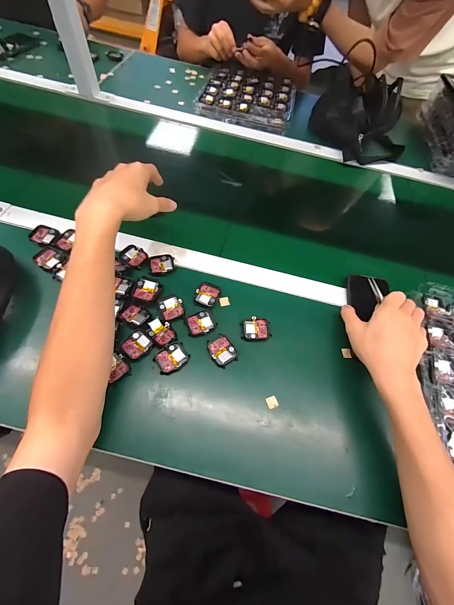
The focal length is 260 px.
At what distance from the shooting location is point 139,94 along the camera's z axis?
74.1cm

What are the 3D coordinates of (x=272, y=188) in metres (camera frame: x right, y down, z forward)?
(0.202, -0.512, 1.186)

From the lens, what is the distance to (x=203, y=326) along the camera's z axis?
1.366 ft

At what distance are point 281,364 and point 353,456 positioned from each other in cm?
15.4

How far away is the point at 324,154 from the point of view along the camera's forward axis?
0.681 metres

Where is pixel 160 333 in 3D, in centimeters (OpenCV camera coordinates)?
(-10.2, 4.7, 40.1)

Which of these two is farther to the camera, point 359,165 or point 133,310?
point 359,165

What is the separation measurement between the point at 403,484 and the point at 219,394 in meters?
0.248

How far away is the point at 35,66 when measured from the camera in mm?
744

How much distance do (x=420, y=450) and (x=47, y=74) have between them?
1.172 meters

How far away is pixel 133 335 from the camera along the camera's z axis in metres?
0.395

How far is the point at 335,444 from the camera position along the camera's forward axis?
365mm

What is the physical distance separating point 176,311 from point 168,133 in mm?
791

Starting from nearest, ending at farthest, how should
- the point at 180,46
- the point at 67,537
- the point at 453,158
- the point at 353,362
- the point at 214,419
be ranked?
1. the point at 214,419
2. the point at 353,362
3. the point at 453,158
4. the point at 67,537
5. the point at 180,46

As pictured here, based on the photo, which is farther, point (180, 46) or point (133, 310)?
point (180, 46)

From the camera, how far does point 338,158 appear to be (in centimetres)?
67.0

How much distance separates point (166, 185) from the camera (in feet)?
3.374

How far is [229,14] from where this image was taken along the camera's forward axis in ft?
2.746

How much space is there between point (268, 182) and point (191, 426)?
110.3 centimetres

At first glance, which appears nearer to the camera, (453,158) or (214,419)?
(214,419)

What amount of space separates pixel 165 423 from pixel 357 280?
0.392 metres

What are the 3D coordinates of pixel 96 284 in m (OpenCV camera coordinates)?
(-0.156, -0.021, 0.317)

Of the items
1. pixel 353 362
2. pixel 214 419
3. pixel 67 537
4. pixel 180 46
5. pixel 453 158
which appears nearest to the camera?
pixel 214 419
